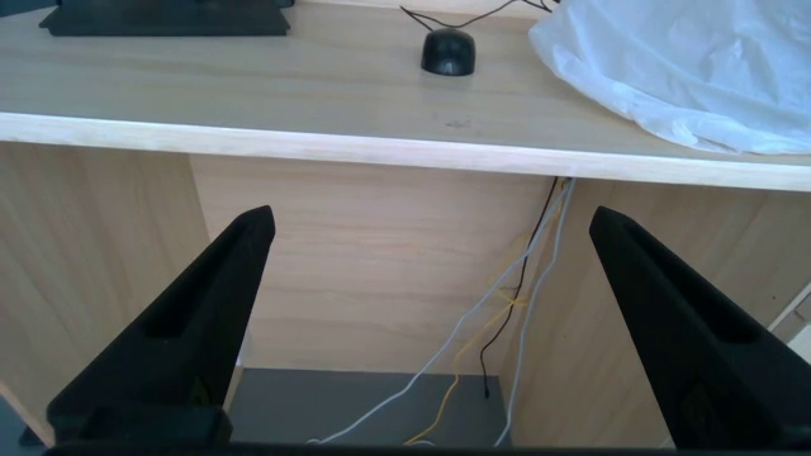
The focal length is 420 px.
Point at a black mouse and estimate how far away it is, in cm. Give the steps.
Position in the image: (449, 50)
Edge pixels: (423, 51), (474, 51)
Apparent size = 474 - 423 = 51 px
Physical size ≈ 4.8 cm
Depth = focal length * physical size / apparent size = 420 * 4.8 / 51 = 39.5 cm
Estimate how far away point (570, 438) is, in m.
0.79
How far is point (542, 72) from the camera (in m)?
0.41
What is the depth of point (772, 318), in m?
0.40
